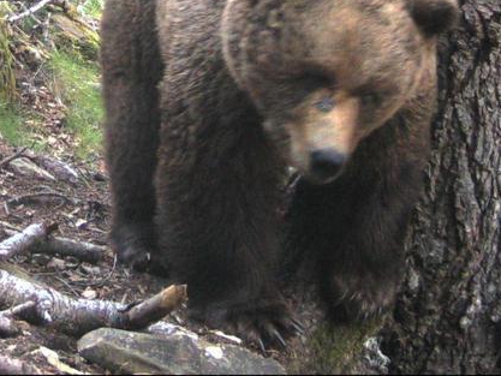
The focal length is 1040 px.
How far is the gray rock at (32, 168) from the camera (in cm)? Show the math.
Edges: (15, 158), (52, 180)
Actual span ~ 25.7 cm
Apparent span = sqrt((52 - 15)**2 + (180 - 158)**2) = 43 px
Depth = focal length * actual span / apparent span = 1040 * 25.7 / 43 = 621.6 cm
